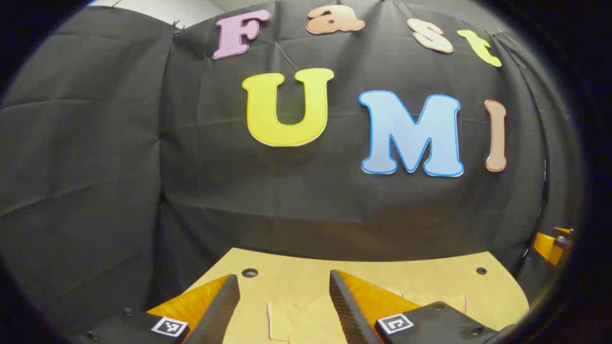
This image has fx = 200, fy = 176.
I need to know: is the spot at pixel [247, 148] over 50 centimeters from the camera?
Yes

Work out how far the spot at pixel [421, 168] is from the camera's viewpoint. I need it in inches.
Approximately 26.5 inches

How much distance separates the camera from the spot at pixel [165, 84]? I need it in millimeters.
Approximately 826 millimeters

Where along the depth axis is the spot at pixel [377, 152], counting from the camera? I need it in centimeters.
Approximately 70.9 centimeters

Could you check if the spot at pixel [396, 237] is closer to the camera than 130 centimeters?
Yes

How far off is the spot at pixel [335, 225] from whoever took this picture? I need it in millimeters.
Approximately 742 millimeters

